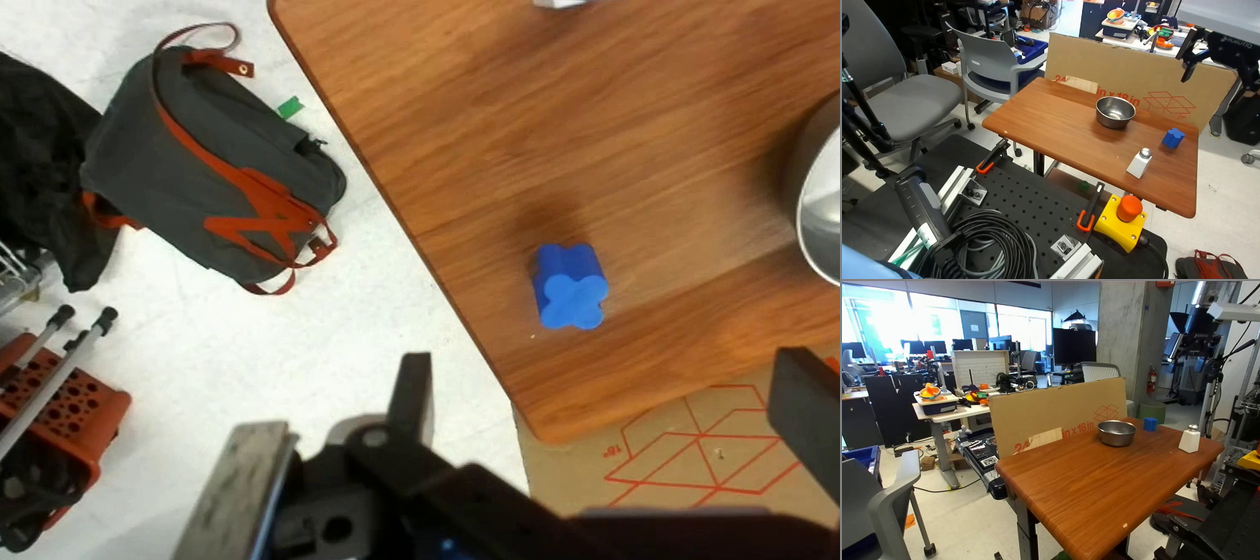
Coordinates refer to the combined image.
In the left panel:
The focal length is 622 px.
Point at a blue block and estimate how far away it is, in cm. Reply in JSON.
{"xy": [572, 289], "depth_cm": 34.5}
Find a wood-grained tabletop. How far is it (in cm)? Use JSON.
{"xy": [696, 126], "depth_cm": 34.2}
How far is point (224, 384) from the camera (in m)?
1.313
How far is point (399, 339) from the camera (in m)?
1.271
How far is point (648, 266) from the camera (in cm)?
38.8
